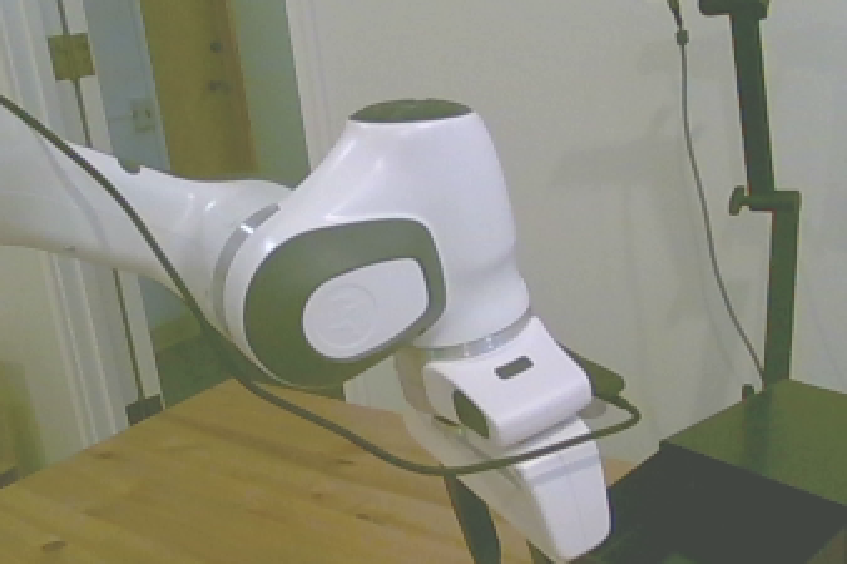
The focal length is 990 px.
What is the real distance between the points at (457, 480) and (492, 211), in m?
0.222
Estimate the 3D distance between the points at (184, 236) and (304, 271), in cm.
12.3
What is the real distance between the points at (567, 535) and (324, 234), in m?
0.211
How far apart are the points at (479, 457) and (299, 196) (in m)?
0.200
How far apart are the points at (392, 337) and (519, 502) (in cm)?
13.6
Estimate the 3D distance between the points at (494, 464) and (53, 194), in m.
0.292
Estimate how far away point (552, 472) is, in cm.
53.1
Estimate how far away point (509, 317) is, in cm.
55.9
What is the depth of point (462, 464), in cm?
63.3
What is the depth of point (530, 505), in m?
0.556
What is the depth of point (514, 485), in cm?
56.6
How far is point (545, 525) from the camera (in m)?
0.539
